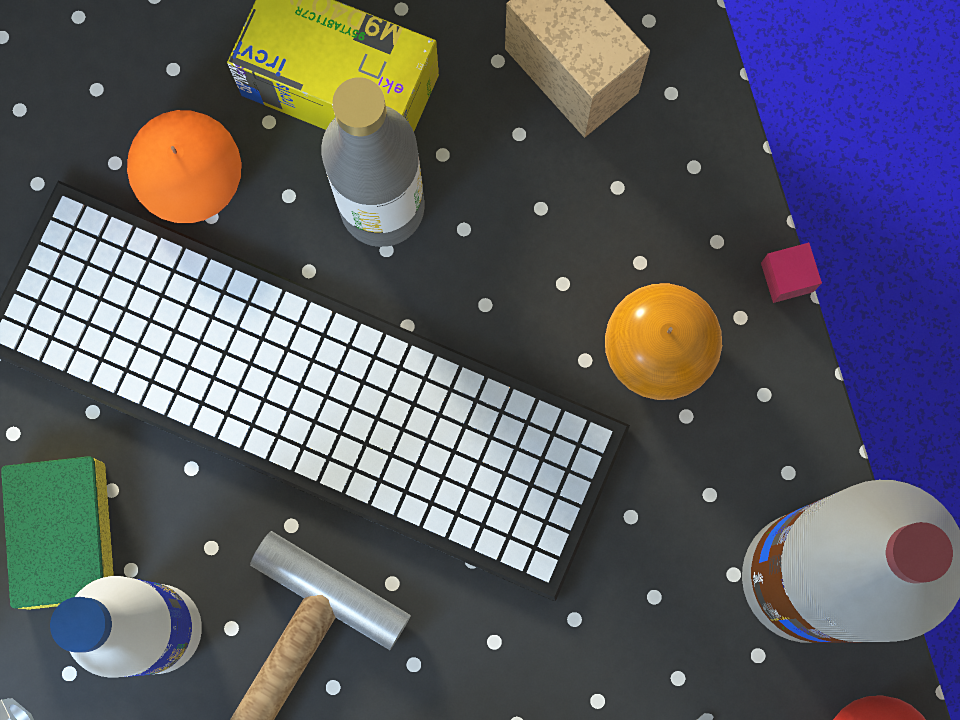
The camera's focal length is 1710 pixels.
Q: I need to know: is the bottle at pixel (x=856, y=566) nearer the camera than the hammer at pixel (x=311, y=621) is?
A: Yes.
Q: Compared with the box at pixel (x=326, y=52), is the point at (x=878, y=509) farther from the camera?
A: No.
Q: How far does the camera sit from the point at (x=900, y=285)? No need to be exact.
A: About 186 cm.
